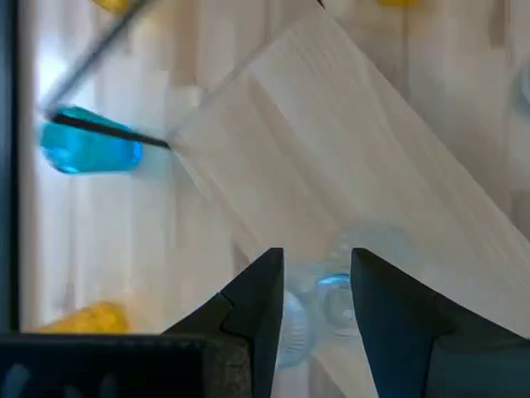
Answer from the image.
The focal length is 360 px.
Input: Say whether the blue vase at (82, 150) is less than 7 inches from the pincer tips.
Output: No.
